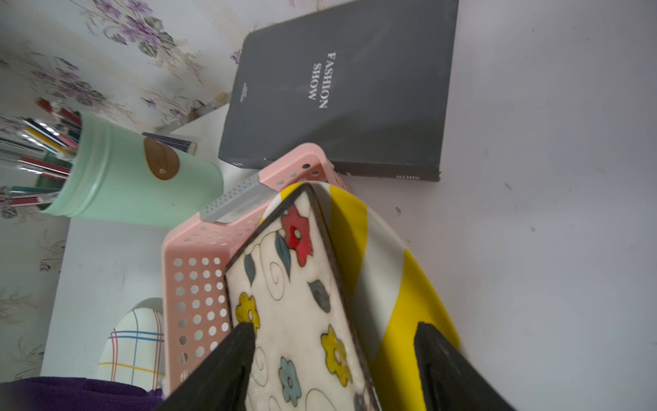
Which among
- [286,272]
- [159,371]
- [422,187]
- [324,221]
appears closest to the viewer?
[324,221]

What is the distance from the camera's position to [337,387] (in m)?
0.133

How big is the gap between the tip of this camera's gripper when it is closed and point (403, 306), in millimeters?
35

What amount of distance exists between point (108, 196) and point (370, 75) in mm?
294

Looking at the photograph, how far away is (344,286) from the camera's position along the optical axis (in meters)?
0.131

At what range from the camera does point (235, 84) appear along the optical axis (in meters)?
0.320

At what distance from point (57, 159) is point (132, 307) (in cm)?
29.6

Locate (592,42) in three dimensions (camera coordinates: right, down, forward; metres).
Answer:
(0.215, -0.124, 0.189)

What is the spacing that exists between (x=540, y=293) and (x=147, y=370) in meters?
0.498

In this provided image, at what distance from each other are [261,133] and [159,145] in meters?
0.133

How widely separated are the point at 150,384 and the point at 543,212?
1.707 ft

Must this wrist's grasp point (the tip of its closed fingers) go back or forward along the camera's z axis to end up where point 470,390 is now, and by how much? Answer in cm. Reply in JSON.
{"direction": "back", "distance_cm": 3.5}

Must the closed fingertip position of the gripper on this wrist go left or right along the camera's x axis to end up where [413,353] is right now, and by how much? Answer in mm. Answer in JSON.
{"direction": "right", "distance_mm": 36}

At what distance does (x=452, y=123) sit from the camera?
8.81 inches

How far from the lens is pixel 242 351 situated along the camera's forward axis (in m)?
0.082

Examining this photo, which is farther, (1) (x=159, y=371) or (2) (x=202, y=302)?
(1) (x=159, y=371)

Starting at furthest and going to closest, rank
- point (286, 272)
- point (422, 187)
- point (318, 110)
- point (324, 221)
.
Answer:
point (318, 110) → point (422, 187) → point (286, 272) → point (324, 221)

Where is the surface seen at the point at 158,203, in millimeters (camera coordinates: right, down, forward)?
(-212, 0, 283)

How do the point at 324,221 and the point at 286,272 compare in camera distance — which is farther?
the point at 286,272

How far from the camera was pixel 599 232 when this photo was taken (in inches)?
6.53

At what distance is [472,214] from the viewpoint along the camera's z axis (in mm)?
202

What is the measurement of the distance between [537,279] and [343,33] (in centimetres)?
28.0

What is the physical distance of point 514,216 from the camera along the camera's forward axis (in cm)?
18.9

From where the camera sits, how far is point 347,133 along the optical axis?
8.91 inches

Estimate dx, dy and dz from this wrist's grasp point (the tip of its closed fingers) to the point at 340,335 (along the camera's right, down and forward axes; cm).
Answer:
(0.5, 1.7, 3.3)

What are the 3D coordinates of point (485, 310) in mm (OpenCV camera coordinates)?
(125, 80, 186)

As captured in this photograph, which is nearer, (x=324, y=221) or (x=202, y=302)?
(x=324, y=221)
